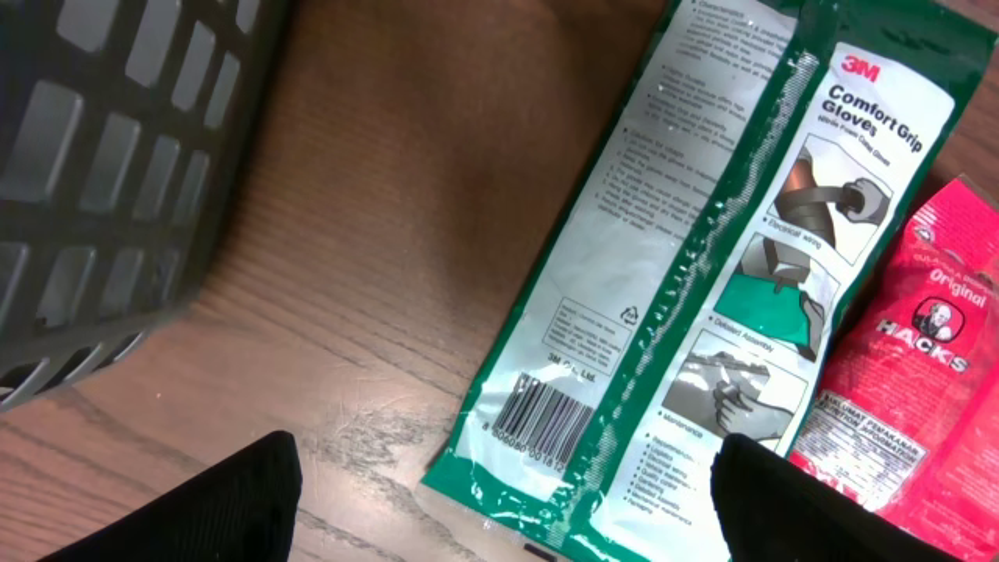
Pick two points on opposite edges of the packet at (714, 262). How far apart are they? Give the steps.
Real size ≈ 12.5 cm
Edge pixels: (578, 192), (835, 324)
Apparent size = √((835 − 578)² + (324 − 192)²) = 289 px
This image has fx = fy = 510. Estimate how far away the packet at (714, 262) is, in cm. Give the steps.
Distance from the camera = focal length × real size / apparent size = 510 × 12.5 / 289 = 22.1 cm
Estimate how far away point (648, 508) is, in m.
0.22
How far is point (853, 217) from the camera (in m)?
0.21
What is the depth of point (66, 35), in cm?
10.9
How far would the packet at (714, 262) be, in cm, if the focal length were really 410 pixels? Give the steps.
Distance from the camera = focal length × real size / apparent size = 410 × 12.5 / 289 = 17.7 cm
